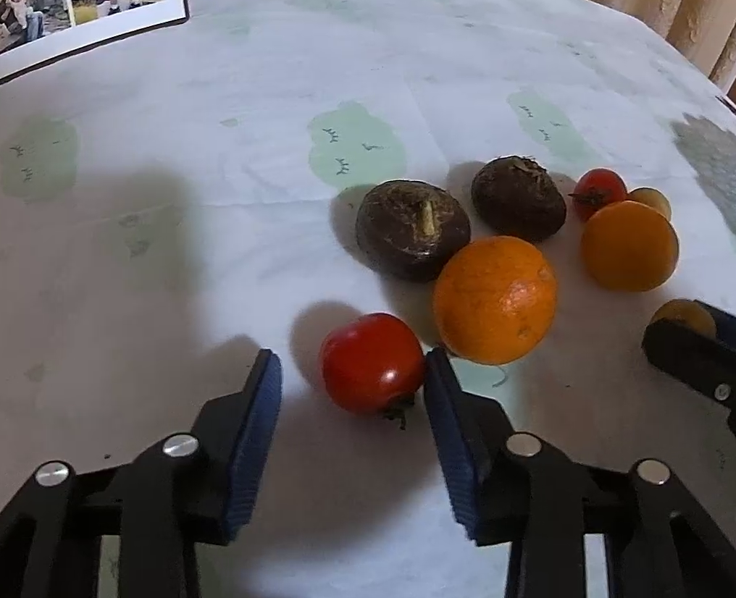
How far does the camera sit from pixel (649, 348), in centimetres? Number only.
13.6

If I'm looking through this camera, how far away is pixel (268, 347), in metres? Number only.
0.133

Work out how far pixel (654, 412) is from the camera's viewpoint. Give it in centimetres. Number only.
13.9

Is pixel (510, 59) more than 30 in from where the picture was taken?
no

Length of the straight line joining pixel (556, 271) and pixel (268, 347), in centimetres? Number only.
11.4

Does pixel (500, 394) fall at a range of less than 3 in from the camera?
no

